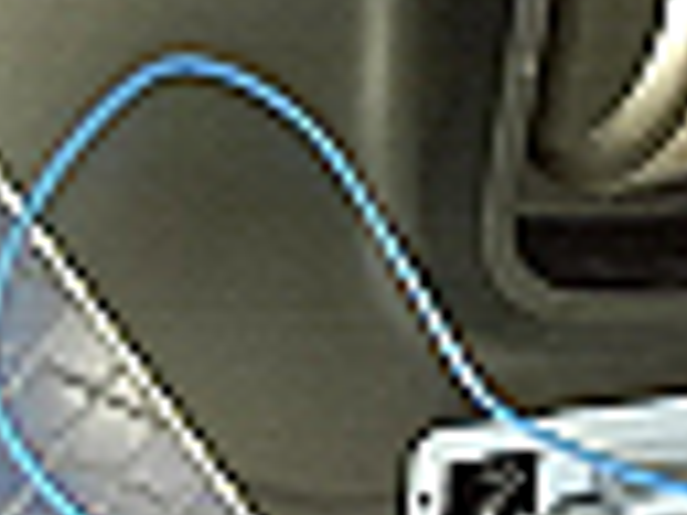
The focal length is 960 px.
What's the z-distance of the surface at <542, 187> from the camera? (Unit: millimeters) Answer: 363 millimetres
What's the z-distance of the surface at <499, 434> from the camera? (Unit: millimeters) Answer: 341 millimetres
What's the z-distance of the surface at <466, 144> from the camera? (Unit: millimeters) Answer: 289 millimetres
